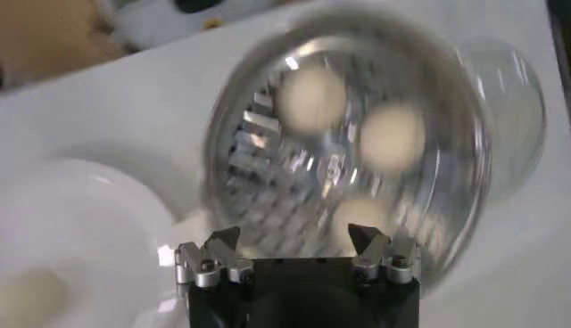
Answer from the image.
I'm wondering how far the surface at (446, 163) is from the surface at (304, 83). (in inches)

It comes to 7.8 in.

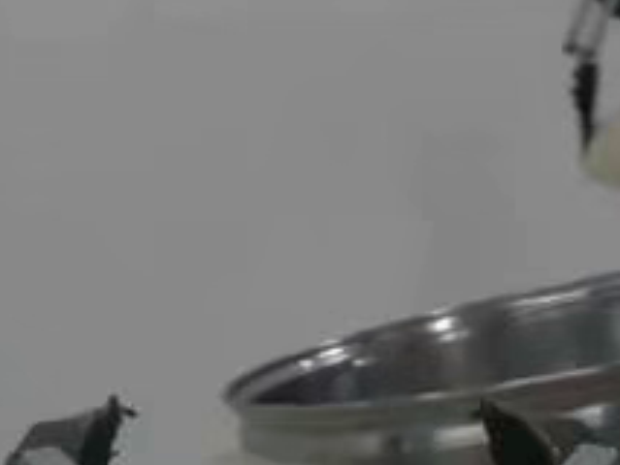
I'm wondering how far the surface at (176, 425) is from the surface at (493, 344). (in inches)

It comes to 11.8 in.

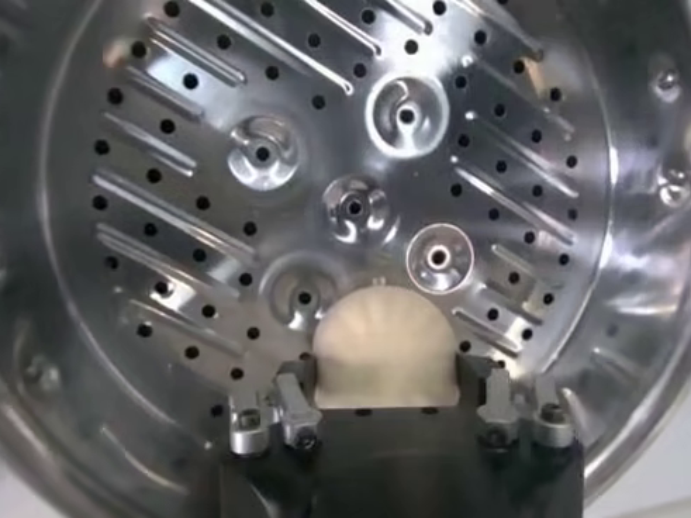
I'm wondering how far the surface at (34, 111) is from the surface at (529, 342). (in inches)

It comes to 10.3 in.

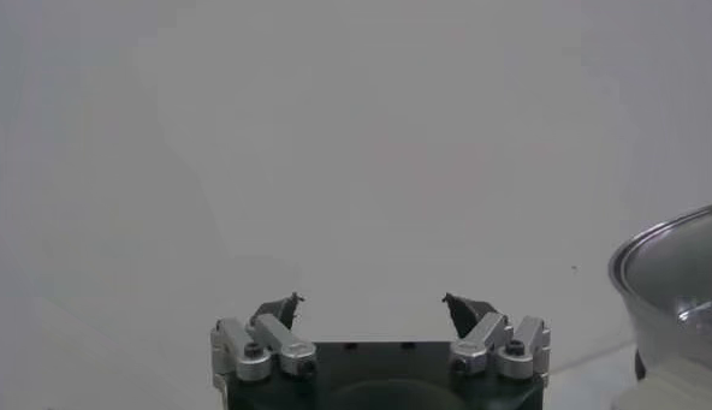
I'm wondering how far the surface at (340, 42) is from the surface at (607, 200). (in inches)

It comes to 16.2 in.

